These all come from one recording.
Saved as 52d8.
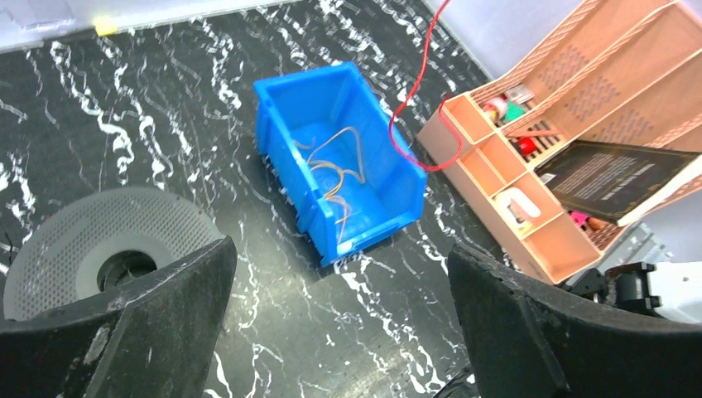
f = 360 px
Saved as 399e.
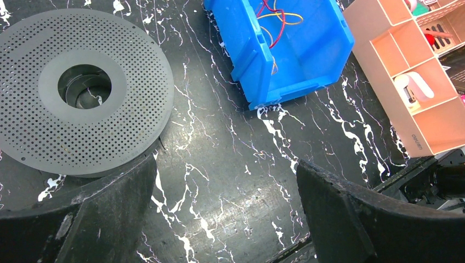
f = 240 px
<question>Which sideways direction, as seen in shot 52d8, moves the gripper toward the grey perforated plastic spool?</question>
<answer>left</answer>
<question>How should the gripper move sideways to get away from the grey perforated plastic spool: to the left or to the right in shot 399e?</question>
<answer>right</answer>
